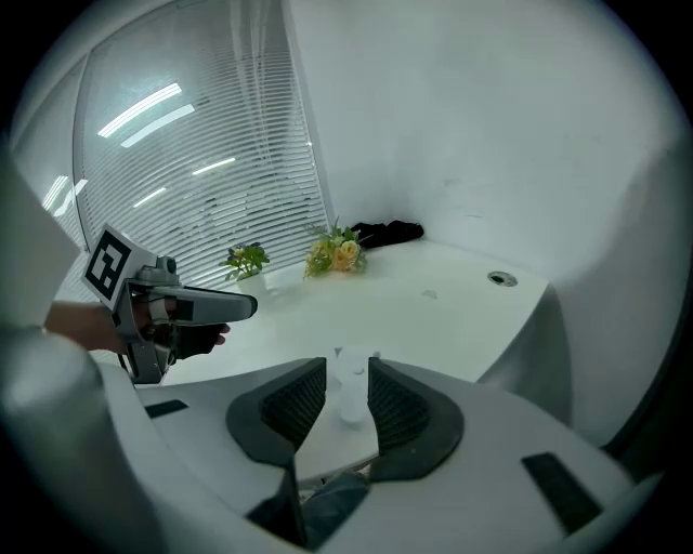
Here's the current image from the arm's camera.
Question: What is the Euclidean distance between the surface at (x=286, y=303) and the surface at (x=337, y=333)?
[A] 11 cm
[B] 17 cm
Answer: B

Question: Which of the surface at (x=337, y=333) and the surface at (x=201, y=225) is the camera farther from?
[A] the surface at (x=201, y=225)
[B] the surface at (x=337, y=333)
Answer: A

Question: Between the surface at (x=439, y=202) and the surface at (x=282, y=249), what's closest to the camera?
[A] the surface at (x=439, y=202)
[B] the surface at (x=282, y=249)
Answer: A

